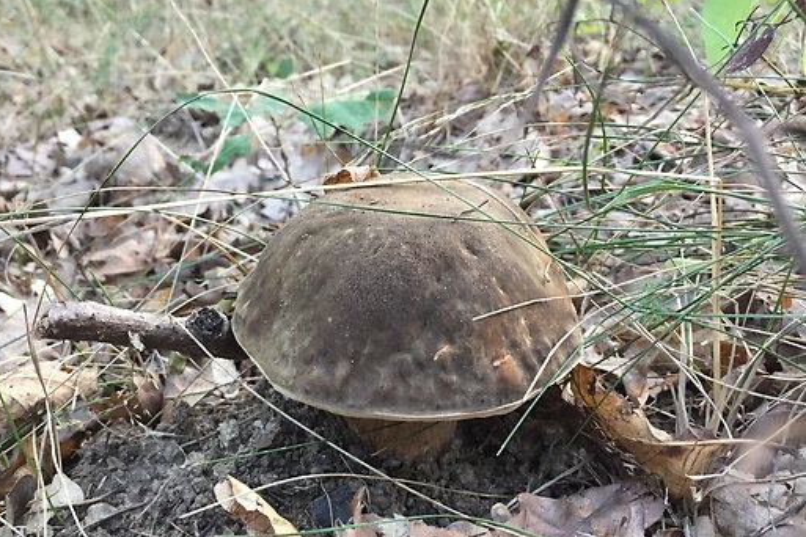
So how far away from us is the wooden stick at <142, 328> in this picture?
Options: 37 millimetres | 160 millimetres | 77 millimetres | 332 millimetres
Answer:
332 millimetres
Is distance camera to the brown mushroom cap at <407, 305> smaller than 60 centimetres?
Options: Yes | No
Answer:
Yes
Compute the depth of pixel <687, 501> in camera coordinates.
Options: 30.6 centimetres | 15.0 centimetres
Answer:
30.6 centimetres
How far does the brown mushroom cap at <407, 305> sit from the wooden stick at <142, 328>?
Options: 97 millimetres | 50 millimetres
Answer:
97 millimetres
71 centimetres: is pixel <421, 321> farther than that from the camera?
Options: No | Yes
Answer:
No
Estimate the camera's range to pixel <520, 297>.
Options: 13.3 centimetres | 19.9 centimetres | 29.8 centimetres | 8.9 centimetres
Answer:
29.8 centimetres
